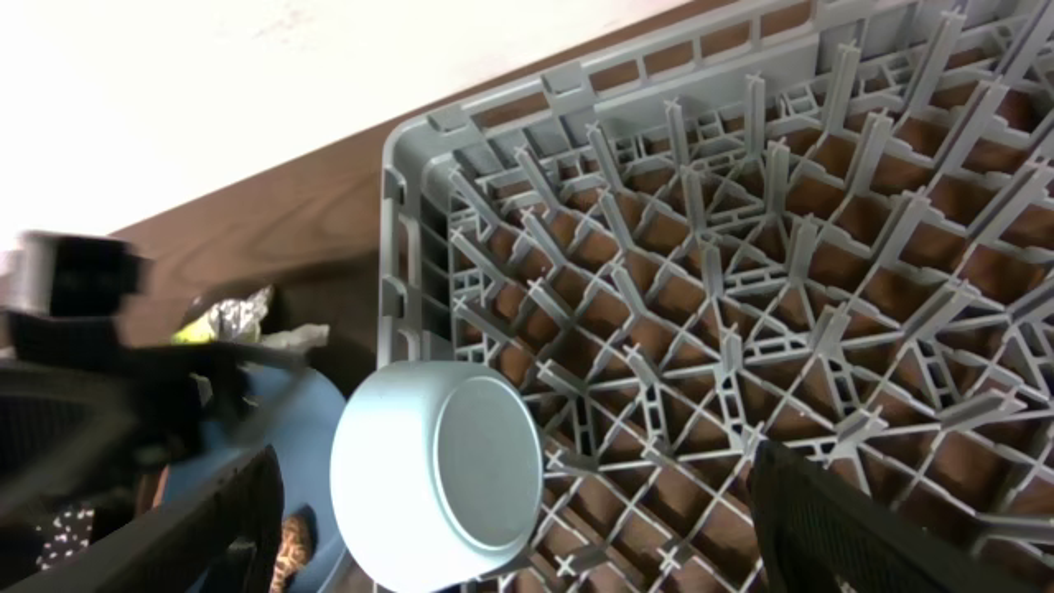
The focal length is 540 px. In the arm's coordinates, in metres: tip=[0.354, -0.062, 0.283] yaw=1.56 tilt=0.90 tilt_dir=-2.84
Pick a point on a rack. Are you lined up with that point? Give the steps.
Rack: pixel (743, 247)
Going straight down, the gripper lands at: (686, 515)
Gap right in the image ≈ 0.060 m
Gap up in the image ≈ 0.171 m
Image right, in the arm's axes = (cos(yaw), sin(yaw)) = (cos(1.56), sin(1.56)) = (0.011, 1.000)
Image up, in the arm's axes = (-sin(yaw), cos(yaw)) = (-1.000, 0.011)
Move = gap right × image right + gap up × image up = 0.060 × (0.011, 1.000) + 0.171 × (-1.000, 0.011) = (-0.170, 0.062) m
Goal = tip + move = (0.354, -0.062) + (-0.170, 0.062) = (0.184, 0.000) m
Length of the move = √((-0.170)² + 0.062²) = 0.181 m
Lined up (within 0.02 m)? 0.181 ≥ 0.02, so no
